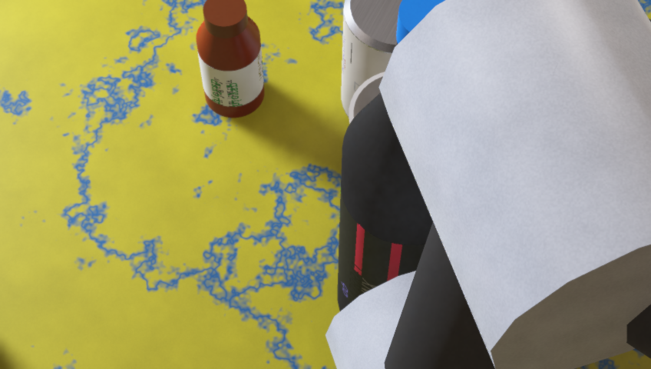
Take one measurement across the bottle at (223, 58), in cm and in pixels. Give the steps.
True span ≈ 4.5 cm
Endpoints: (199, 61), (261, 55)
Span in pixels = √((261 − 199)² + (61 − 55)²) = 62 px
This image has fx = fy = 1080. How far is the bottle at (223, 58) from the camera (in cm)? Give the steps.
Distance = focal length × true span / span in pixels = 1080 × 4.5 / 62 = 78.4 cm
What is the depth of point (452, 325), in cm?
37.0
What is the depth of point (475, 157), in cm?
30.1
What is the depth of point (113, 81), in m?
0.83
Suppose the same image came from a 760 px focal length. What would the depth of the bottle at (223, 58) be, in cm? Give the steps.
Distance = focal length × true span / span in pixels = 760 × 4.5 / 62 = 55.2 cm
